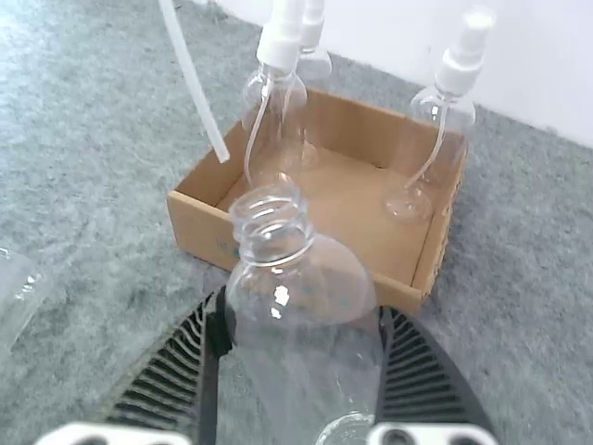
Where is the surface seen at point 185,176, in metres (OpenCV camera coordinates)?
(-0.073, -0.029, 0.256)

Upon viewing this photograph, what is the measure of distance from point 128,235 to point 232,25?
32.9 centimetres

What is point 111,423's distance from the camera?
76 mm

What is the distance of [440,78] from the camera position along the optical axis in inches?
9.38

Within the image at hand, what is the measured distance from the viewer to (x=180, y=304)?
0.257 meters

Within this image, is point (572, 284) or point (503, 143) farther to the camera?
point (503, 143)

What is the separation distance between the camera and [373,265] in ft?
0.941

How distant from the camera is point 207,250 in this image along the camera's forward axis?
268mm

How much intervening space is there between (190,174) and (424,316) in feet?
0.565

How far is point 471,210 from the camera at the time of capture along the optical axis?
332mm

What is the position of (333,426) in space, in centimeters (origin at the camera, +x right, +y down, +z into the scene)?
(0.9, 6.3, 12.9)

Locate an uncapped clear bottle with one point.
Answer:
(297, 278)

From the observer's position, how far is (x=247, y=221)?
110 millimetres

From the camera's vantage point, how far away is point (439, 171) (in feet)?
0.955

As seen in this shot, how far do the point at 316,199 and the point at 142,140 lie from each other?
0.158 meters

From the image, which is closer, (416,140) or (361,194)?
(416,140)

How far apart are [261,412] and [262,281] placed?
5.32 inches

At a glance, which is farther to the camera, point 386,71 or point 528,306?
point 386,71
